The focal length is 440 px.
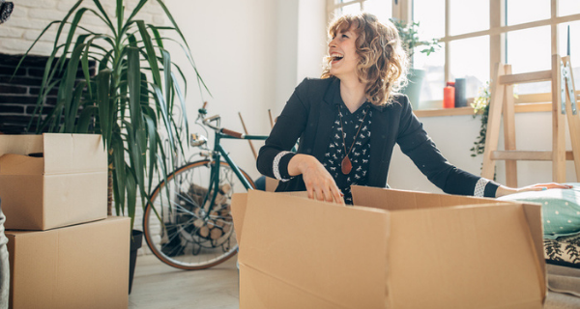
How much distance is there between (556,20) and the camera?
234cm

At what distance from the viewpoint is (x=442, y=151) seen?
2664 mm

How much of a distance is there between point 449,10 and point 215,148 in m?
1.72

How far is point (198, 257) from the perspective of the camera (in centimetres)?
287

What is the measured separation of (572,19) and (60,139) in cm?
243

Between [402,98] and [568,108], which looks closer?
[402,98]

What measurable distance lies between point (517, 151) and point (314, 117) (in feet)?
3.89

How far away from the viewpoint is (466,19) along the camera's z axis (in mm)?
2752

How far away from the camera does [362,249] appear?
48cm

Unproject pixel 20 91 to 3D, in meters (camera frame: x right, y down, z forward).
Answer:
(-1.55, -0.37, 2.56)

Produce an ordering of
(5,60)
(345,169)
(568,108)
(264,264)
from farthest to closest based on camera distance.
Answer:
1. (5,60)
2. (568,108)
3. (345,169)
4. (264,264)

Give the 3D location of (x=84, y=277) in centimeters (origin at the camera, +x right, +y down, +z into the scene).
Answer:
(-69, 41, 149)

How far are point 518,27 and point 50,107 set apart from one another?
9.08 ft

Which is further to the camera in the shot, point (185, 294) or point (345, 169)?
point (185, 294)

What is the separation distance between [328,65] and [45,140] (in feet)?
3.19

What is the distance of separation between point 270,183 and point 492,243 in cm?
138

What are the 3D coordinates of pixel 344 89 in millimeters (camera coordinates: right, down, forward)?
(190, -227, 1545)

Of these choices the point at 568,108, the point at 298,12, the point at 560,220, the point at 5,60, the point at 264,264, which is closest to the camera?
the point at 264,264

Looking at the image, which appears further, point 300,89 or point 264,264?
point 300,89

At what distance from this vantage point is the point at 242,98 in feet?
11.3

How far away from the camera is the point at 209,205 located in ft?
9.24

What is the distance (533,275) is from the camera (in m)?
0.53

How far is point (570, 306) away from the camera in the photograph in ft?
2.63
